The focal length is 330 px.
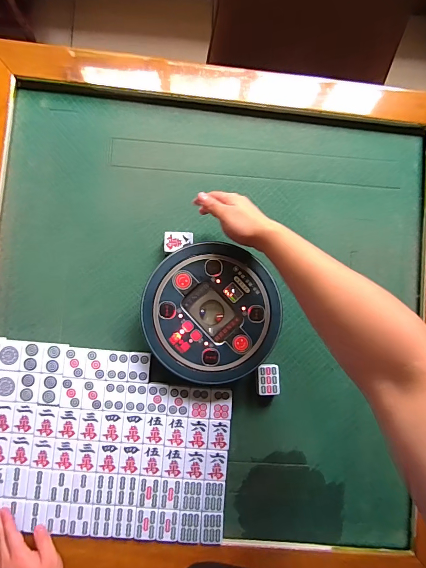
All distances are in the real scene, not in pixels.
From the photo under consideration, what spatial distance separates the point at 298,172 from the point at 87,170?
393 millimetres

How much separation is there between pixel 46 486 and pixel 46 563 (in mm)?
106

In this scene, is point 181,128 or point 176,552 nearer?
point 176,552

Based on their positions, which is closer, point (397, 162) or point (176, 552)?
point (176, 552)

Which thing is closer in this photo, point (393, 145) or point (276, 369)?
point (276, 369)

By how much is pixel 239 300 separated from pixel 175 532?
1.326 ft

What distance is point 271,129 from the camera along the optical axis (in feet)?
2.183

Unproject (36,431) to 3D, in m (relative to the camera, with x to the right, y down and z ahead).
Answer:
(-0.299, 0.251, 0.519)

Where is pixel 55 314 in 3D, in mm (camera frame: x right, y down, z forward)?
(-286, 57, 576)

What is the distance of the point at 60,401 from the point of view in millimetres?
528

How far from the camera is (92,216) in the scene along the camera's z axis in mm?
602

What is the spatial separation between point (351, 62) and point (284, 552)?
3.443 feet

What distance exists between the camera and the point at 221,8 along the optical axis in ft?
2.474

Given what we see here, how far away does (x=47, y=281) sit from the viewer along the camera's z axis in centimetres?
58.2

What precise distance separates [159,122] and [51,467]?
64.2cm

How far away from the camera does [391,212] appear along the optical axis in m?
0.666

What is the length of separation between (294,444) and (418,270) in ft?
1.307

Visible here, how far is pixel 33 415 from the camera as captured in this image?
520mm

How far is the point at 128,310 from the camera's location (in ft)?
1.942

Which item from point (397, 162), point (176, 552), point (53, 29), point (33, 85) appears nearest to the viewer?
point (176, 552)

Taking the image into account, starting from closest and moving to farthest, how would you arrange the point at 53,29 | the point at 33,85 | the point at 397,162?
the point at 33,85 → the point at 397,162 → the point at 53,29

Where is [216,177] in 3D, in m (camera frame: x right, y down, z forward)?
(0.005, -0.194, 0.637)

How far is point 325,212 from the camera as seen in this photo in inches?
25.23
